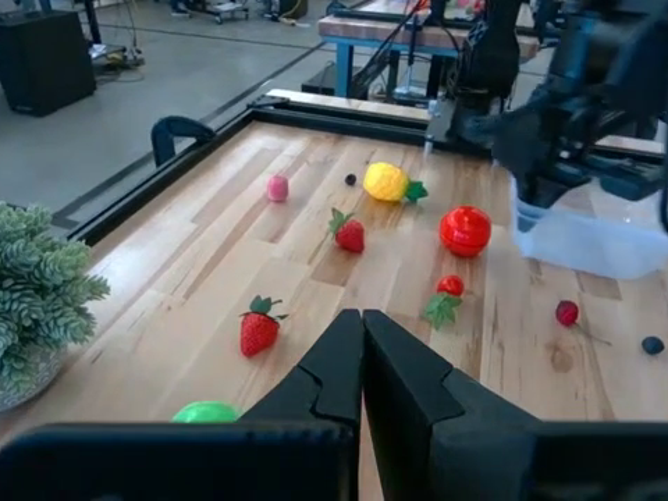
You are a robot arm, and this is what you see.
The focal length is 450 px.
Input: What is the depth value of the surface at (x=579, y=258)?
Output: Roughly 0.472 m from the viewpoint.
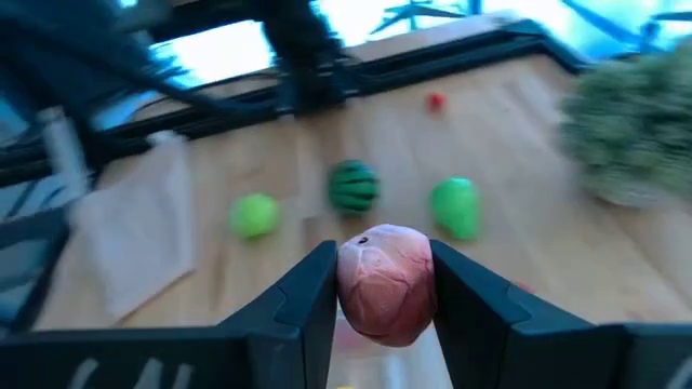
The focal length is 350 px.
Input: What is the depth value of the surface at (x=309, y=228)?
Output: Roughly 0.403 m from the viewpoint.
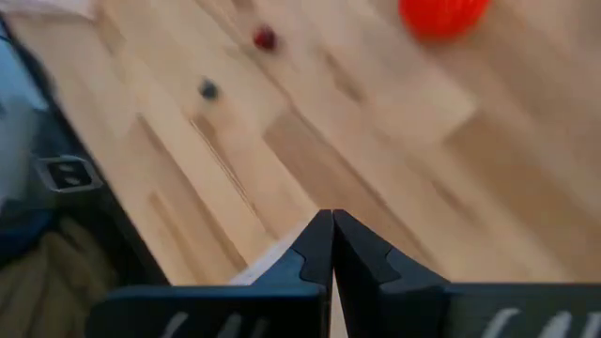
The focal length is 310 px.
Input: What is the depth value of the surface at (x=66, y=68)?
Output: Roughly 0.366 m from the viewpoint.
